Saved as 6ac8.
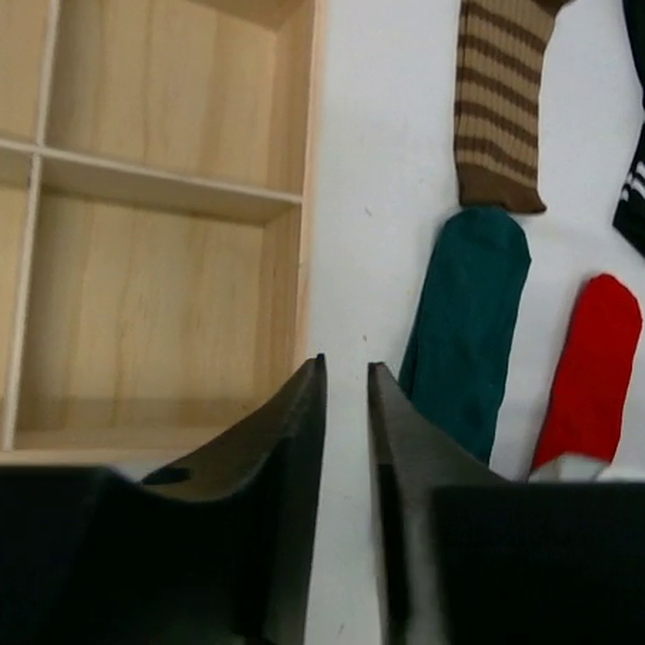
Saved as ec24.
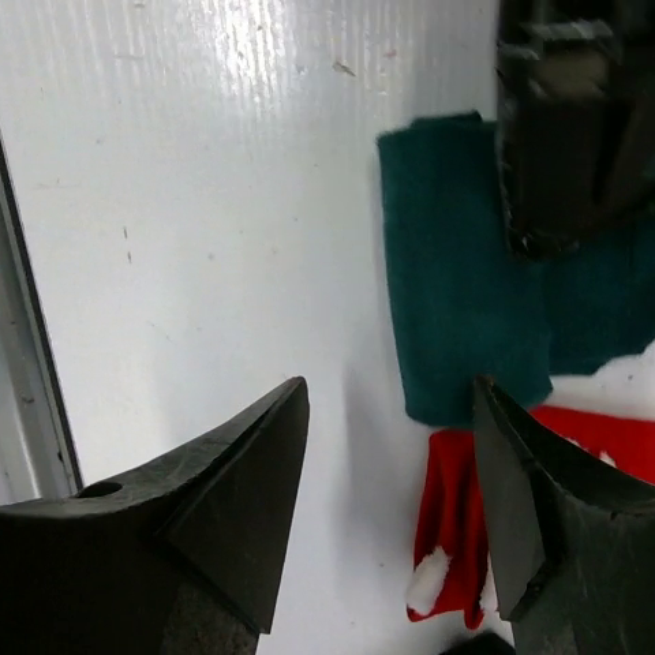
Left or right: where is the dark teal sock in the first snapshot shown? right
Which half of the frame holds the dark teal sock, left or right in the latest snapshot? right
